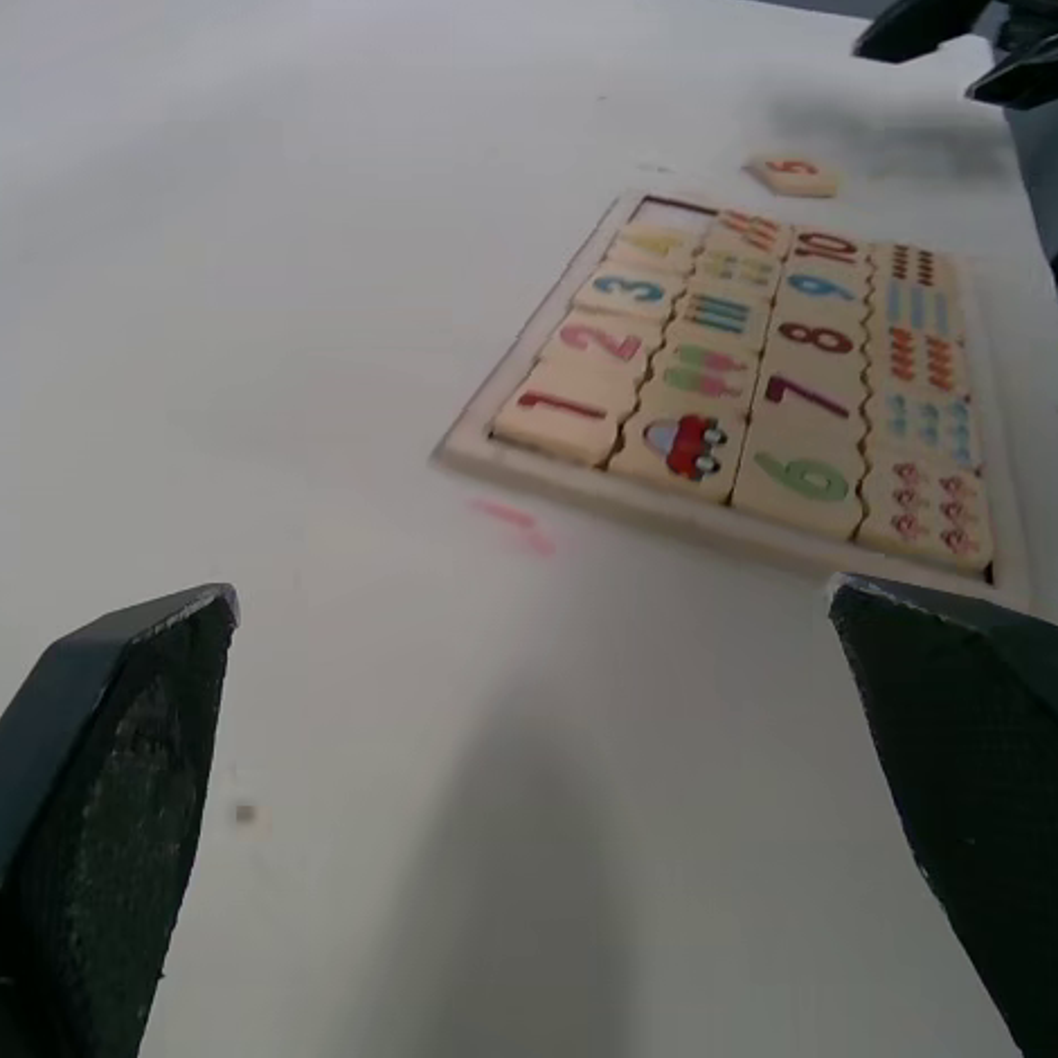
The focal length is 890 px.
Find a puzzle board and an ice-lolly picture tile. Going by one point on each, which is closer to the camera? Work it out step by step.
Puzzle board: at (739, 381), depth ≈ 23.7 cm
Ice-lolly picture tile: at (620, 291), depth ≈ 27.3 cm
Depths: 23.7 < 27.3
Closer: puzzle board
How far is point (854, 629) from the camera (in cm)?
9.8
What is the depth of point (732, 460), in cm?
21.0
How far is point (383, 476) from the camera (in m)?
0.200
